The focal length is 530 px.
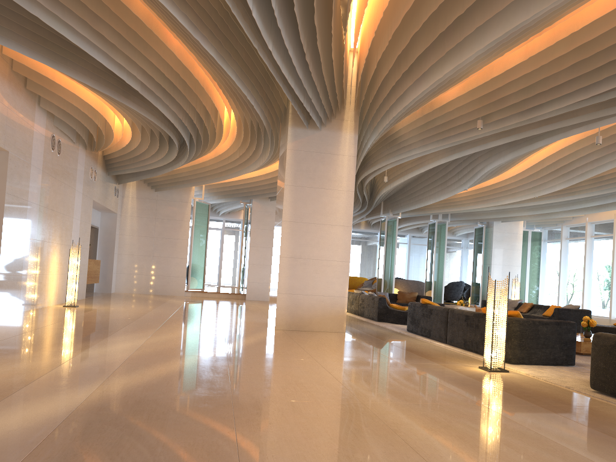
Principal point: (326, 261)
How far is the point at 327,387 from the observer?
4612mm

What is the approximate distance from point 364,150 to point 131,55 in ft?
16.8

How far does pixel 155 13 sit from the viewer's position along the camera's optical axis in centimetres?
628

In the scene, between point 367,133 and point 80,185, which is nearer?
point 367,133

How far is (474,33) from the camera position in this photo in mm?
5858

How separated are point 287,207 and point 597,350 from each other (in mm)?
5564

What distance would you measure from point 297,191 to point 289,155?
25.1 inches

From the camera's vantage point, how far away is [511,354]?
6.64m

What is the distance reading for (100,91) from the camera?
8.20m

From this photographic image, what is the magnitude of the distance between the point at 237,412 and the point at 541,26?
5167 mm

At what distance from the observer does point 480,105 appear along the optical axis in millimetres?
8309

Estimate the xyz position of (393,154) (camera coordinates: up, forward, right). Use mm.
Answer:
(2255, 11253, 1406)

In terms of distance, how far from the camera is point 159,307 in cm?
1245

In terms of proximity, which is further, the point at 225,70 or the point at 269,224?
the point at 269,224

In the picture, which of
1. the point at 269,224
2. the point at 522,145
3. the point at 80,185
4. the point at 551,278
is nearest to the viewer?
the point at 522,145

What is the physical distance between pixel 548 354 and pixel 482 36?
3869 mm

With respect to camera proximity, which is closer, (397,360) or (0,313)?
(397,360)

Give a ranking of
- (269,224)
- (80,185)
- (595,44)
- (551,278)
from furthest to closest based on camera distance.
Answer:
(551,278)
(269,224)
(80,185)
(595,44)

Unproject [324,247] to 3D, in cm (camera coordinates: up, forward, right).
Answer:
(25, 934, -3)

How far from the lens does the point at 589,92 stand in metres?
6.92

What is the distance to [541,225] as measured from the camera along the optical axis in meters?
21.1

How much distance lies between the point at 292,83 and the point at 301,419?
5.11m

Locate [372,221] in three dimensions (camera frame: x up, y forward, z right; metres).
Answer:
(1.81, 24.12, 2.09)
